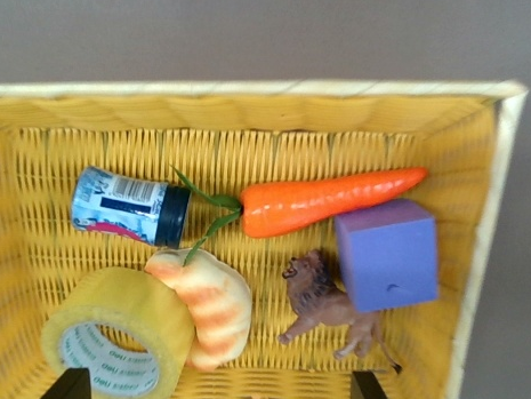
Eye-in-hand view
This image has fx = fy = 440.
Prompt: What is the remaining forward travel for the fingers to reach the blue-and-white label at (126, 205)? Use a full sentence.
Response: In the gripper's forward direction, the gap from the tips to the blue-and-white label at (126, 205) measures 15.5 cm.

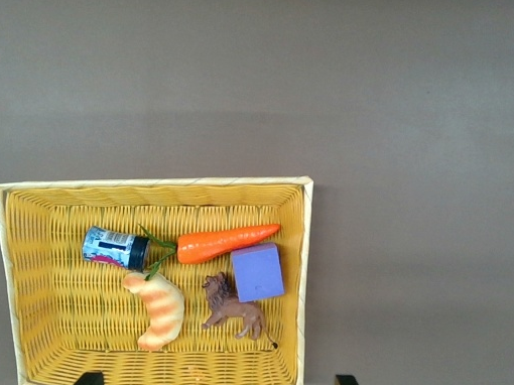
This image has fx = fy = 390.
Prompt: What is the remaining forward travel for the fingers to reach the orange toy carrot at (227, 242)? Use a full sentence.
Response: In the gripper's forward direction, the gap from the tips to the orange toy carrot at (227, 242) measures 36.3 cm.

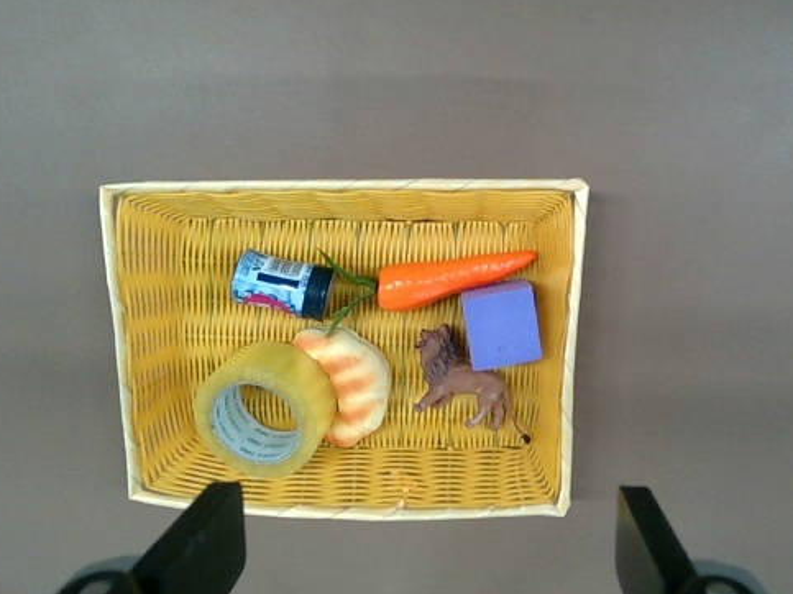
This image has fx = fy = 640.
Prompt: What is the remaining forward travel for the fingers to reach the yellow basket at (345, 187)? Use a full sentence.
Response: In the gripper's forward direction, the gap from the tips to the yellow basket at (345, 187) measures 35.3 cm.

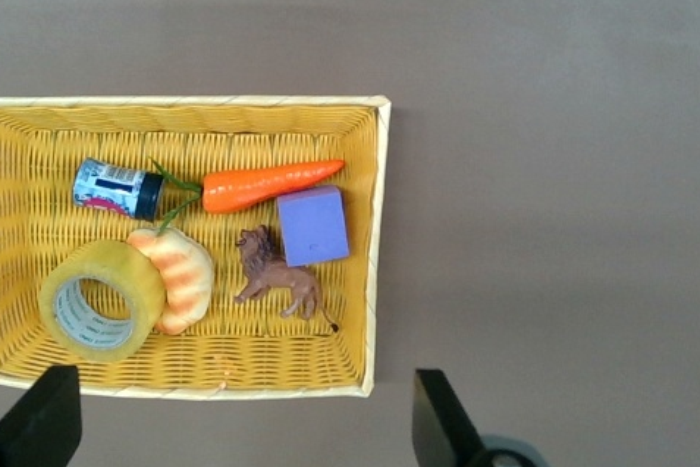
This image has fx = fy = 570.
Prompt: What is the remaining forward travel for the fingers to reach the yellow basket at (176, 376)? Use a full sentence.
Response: In the gripper's forward direction, the gap from the tips to the yellow basket at (176, 376) measures 38.5 cm.

